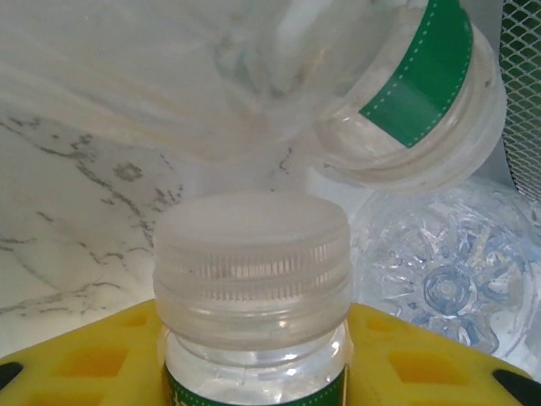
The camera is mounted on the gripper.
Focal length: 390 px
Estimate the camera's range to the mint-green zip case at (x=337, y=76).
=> I don't see any mint-green zip case in this image.
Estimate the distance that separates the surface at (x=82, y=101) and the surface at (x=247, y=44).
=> 38 millimeters
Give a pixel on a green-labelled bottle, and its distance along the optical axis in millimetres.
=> (x=251, y=265), 63 millimeters
